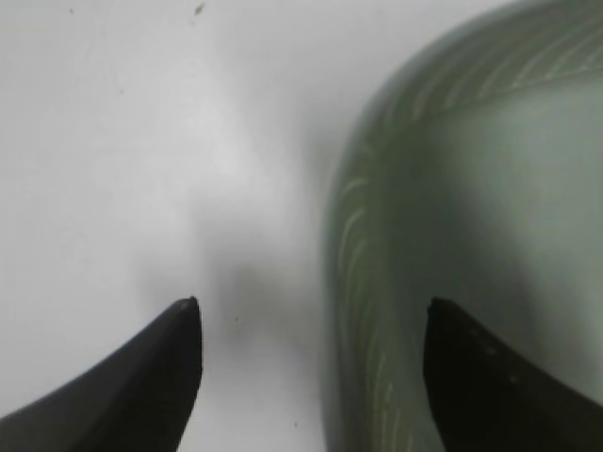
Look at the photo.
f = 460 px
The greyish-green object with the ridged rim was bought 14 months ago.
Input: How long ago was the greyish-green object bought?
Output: 14 months ago
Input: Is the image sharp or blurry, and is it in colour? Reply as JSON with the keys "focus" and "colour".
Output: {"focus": "blurry", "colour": true}
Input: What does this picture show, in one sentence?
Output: It is a close-up from a gripper camera of the curved, ridged edge of a greyish-green object on a pale, speckled surface, with two dark fingertips at the bottom.
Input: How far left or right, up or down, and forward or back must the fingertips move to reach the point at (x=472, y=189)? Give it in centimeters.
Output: Right: 5.8 cm; up: 2.3 cm; forward: 6.0 cm
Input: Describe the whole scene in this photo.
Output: A greyish-green object with a rounded, ridged rim fills the right side of the view, resting against a pale surface with small dark specks. Two dark gripper fingertips reach in from the bottom edge, one over the pale surface and the other over the green object.
